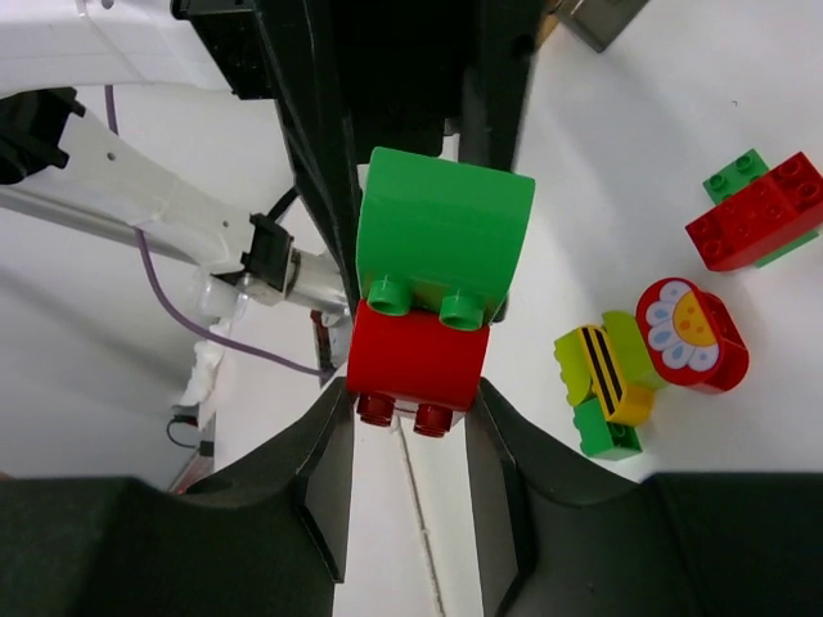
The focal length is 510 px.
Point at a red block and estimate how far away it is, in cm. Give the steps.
Pixel: (778, 208)
Opposite edges: (743, 189), (781, 247)
Size in pixels = √((781 - 743)² + (247 - 189)²) = 69 px
Actual size ≈ 3.6 cm
Depth = focal length · actual size / size in pixels = 510 · 3.6 / 69 = 26.6 cm
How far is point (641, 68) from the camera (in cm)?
37.6
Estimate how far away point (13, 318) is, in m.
1.00
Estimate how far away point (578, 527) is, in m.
0.05
